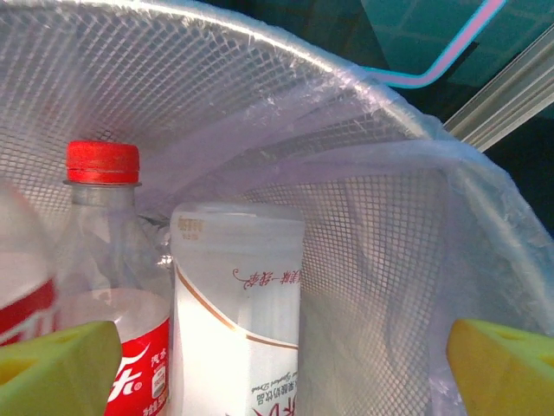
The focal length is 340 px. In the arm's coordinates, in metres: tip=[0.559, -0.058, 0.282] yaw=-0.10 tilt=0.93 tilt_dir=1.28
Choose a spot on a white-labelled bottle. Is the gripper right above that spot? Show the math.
White-labelled bottle: at (238, 313)
Where the gripper would land: (247, 351)
Offset right in the picture ≈ -0.005 m
Offset up in the picture ≈ 0.015 m
Picture right, in the arm's axes = (cos(yaw), sin(yaw)) = (cos(-0.10), sin(-0.10)) = (0.995, -0.100)
Picture up, in the arm's axes = (-sin(yaw), cos(yaw)) = (0.100, 0.995)
Move = offset right × picture right + offset up × picture up = -0.005 × (0.995, -0.100) + 0.015 × (0.100, 0.995) = (-0.003, 0.015) m
Goal = tip + move = (0.559, -0.058) + (-0.003, 0.015) = (0.556, -0.043) m
Distance to move = √((-0.003)² + 0.015²) = 0.015 m
Lined up (within 0.02 m)? 0.015 < 0.02, so yes
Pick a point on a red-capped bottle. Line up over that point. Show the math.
Red-capped bottle: at (108, 261)
Where the gripper would land: (247, 351)
Offset right in the picture ≈ -0.065 m
Offset up in the picture ≈ 0.037 m
Picture right, in the arm's axes = (cos(yaw), sin(yaw)) = (cos(-0.10), sin(-0.10)) = (0.995, -0.100)
Picture up, in the arm's axes = (-sin(yaw), cos(yaw)) = (0.100, 0.995)
Move = offset right × picture right + offset up × picture up = -0.065 × (0.995, -0.100) + 0.037 × (0.100, 0.995) = (-0.061, 0.043) m
Goal = tip + move = (0.559, -0.058) + (-0.061, 0.043) = (0.498, -0.015) m
Distance to move = √((-0.061)² + 0.043²) = 0.075 m
Lined up before the move (within 0.02 m)? 0.075 ≥ 0.02, so no
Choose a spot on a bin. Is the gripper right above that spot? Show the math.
Bin: at (389, 217)
Where the gripper would land: (247, 351)
Offset right in the picture ≈ 0.052 m
Offset up in the picture ≈ 0.049 m
Picture right, in the arm's axes = (cos(yaw), sin(yaw)) = (cos(-0.10), sin(-0.10)) = (0.995, -0.100)
Picture up, in the arm's axes = (-sin(yaw), cos(yaw)) = (0.100, 0.995)
Move = offset right × picture right + offset up × picture up = 0.052 × (0.995, -0.100) + 0.049 × (0.100, 0.995) = (0.057, 0.044) m
Goal = tip + move = (0.559, -0.058) + (0.057, 0.044) = (0.616, -0.014) m
Distance to move = √(0.057² + 0.044²) = 0.072 m
Lined up (within 0.02 m)? 0.072 ≥ 0.02, so no
